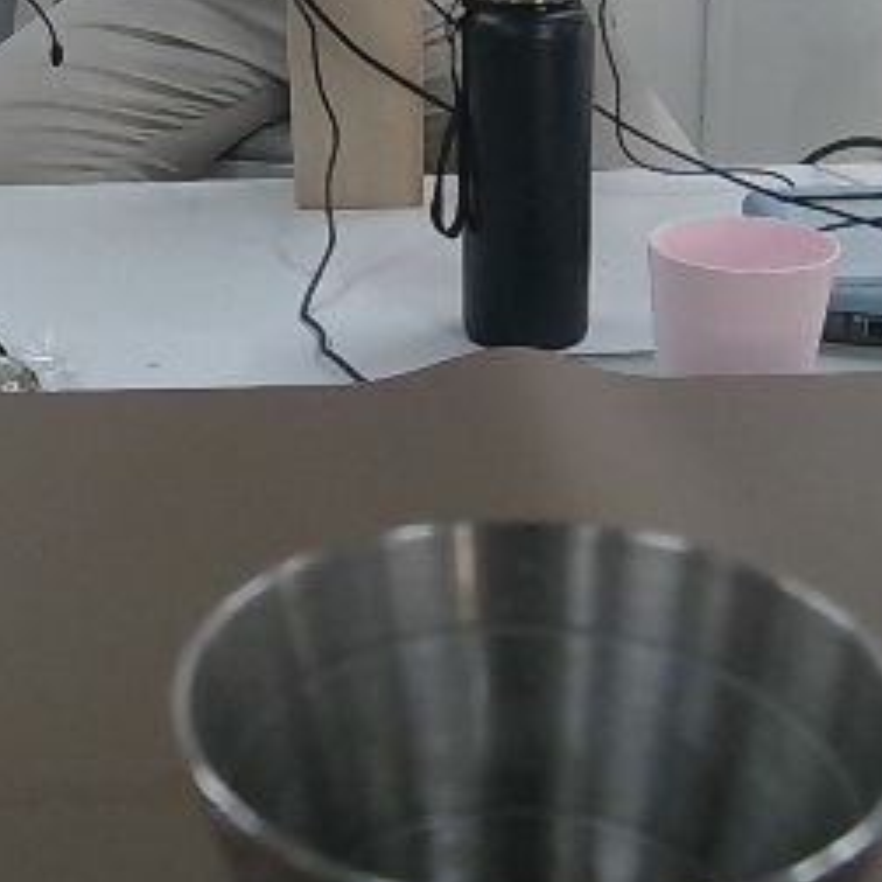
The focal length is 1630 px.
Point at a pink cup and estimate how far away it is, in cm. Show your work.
Position in the image: (740, 285)
Edge pixels: (652, 294), (827, 294)
Size in the image = 827 - 652 = 175 px
Physical size ~ 6.8 cm
Depth = focal length * physical size / size in the image = 1630 * 6.8 / 175 = 63.3 cm
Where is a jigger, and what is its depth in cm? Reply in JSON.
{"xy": [554, 785], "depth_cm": 22.7}
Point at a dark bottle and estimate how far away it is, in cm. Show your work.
Position in the image: (530, 47)
Edge pixels: (460, 136), (589, 136)
Size in the image = 589 - 460 = 129 px
Physical size ~ 6.9 cm
Depth = focal length * physical size / size in the image = 1630 * 6.9 / 129 = 87.2 cm
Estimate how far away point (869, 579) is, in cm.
43.9
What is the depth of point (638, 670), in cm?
22.5
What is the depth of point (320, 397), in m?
0.57
